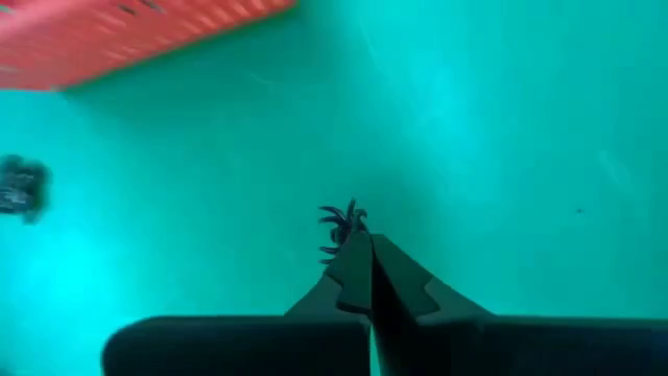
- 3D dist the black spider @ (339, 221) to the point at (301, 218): 0.6 inches.
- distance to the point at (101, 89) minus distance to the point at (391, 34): 0.9 inches.
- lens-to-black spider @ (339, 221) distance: 5.2 inches.
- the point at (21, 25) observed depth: 3.7 inches.
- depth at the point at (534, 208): 4.7 inches.
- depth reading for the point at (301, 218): 5.3 inches.
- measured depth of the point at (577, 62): 4.6 inches.
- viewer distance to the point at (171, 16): 4.5 inches.
